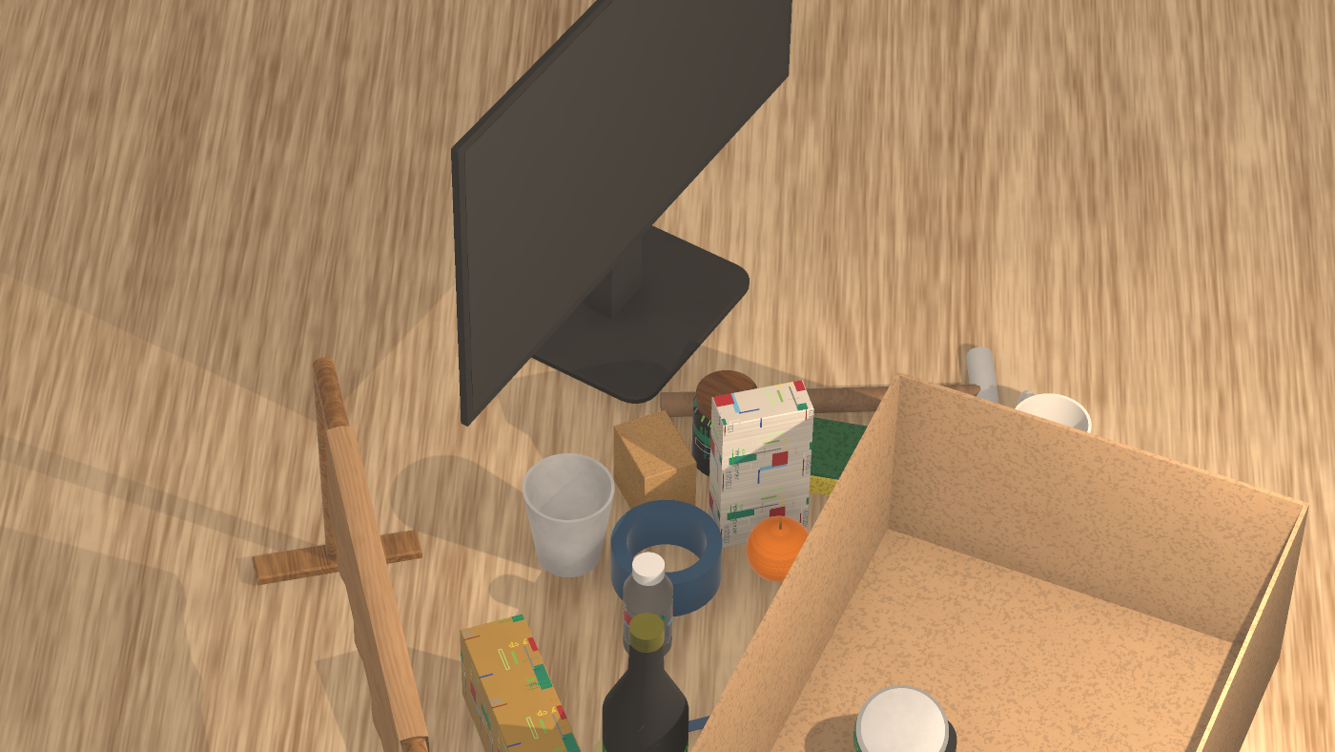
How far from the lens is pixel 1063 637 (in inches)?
151.73

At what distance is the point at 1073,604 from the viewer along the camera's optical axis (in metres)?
3.881

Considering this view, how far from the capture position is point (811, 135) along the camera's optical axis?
432.3 centimetres

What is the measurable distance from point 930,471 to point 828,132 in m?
0.588

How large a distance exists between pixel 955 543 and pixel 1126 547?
18.3 cm

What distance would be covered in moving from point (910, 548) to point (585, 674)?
0.349m

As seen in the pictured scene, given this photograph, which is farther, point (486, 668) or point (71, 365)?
point (71, 365)

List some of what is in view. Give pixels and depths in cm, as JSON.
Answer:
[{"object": "bottle", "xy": [647, 595], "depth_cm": 377.0}]

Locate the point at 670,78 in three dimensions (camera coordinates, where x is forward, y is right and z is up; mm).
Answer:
(3974, 3, 290)

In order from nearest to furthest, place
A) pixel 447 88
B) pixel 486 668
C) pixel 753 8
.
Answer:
pixel 486 668 < pixel 753 8 < pixel 447 88

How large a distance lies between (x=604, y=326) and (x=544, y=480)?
276 mm

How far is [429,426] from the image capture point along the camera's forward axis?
4032mm

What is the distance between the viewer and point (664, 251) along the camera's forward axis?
4188mm

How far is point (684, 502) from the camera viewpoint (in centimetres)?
390.3

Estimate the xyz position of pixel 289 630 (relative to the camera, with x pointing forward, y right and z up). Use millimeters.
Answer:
(3851, -358, -240)

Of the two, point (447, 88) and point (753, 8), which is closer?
point (753, 8)

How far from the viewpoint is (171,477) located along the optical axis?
3981mm

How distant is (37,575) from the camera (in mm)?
3893
